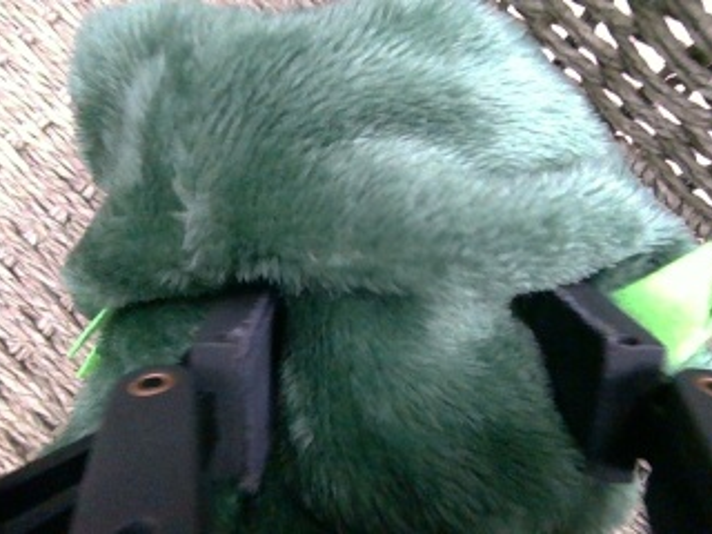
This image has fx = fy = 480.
camera-to-spot at 606,441 distance (m): 0.072
farther from viewpoint the spot at 179,392 vs the spot at 41,94: spot at 41,94
depth reading for the spot at 127,399 (m): 0.062
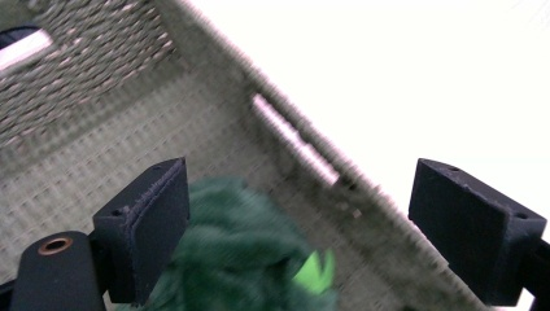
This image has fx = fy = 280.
camera-to-spot at 479,135 distance (m): 0.279
farther from viewpoint the spot at 256,267 vs the spot at 384,115: spot at 384,115
depth reading for the spot at 91,227 (m): 0.242
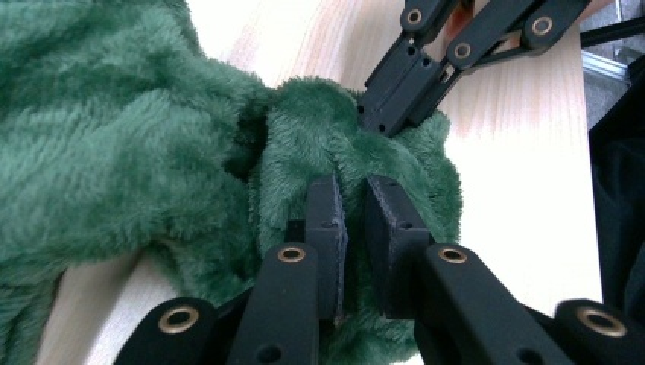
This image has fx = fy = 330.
camera-to-spot at 157,67 distance (m): 0.098
farther from viewpoint the spot at 563,44 vs the spot at 405,219: spot at 563,44
depth reading for the spot at 286,120 (m): 0.099
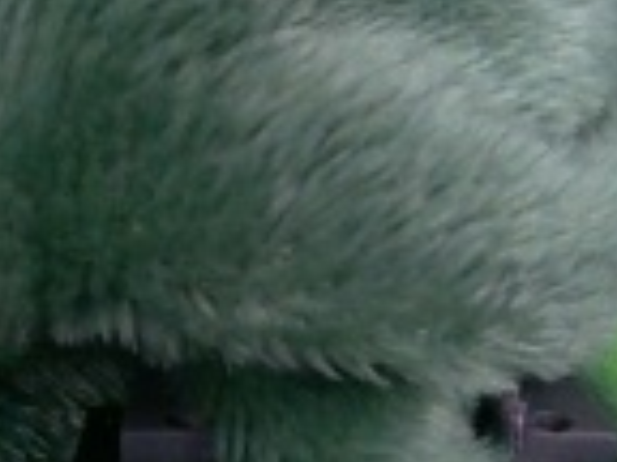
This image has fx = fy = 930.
camera-to-spot at 469,74 distance (m): 0.074
depth reading for the spot at 610,207 (m): 0.080
